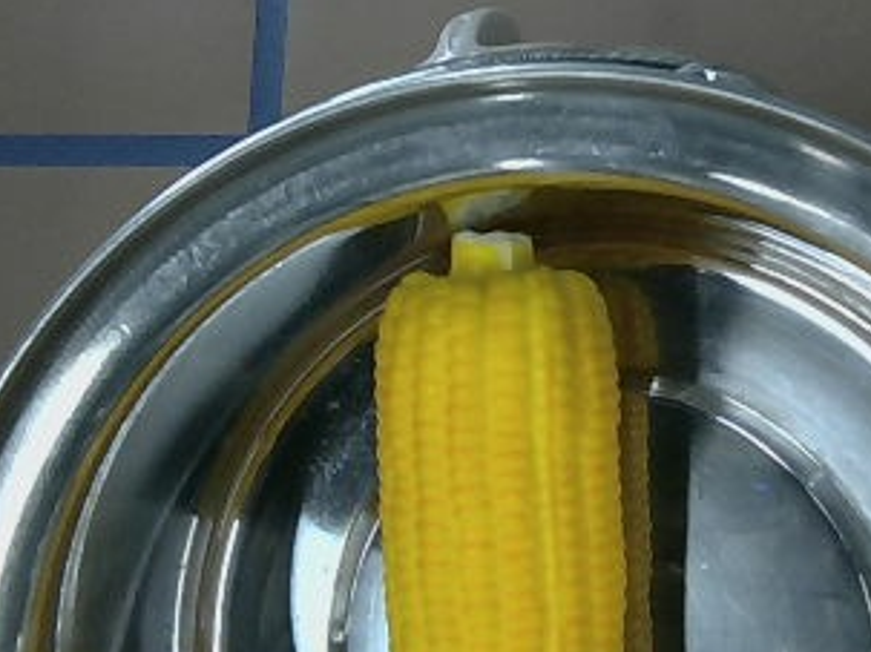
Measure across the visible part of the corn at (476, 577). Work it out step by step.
True size: about 4.9 cm
Edges: (388, 586), (628, 563)
Size in the image = sqrt((628 - 388)^2 + (586 - 563)^2) = 241 px
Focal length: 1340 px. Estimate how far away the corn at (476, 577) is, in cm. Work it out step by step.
Depth = focal length * true size / size in the image = 1340 * 4.9 / 241 = 27.2 cm
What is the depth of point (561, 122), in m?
0.242
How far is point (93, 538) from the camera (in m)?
0.267
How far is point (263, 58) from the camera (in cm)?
39.3
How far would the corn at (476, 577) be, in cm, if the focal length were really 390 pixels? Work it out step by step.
Depth = focal length * true size / size in the image = 390 * 4.9 / 241 = 7.9 cm
